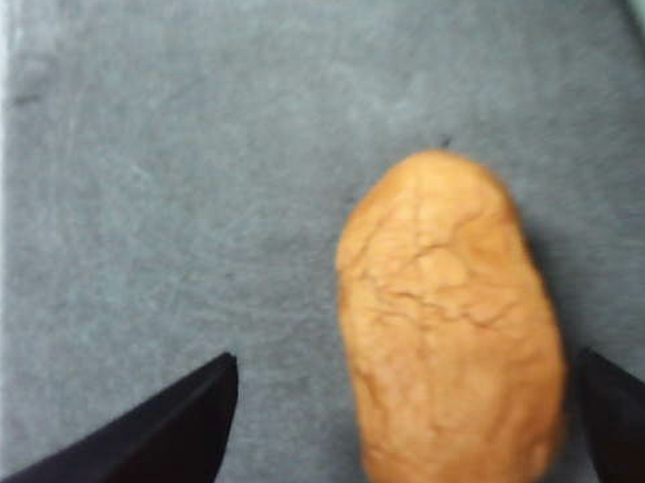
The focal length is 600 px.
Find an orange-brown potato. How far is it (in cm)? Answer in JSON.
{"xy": [451, 336], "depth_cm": 12.6}
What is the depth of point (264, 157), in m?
0.197
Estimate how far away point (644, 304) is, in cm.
17.6
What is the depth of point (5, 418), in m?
0.165
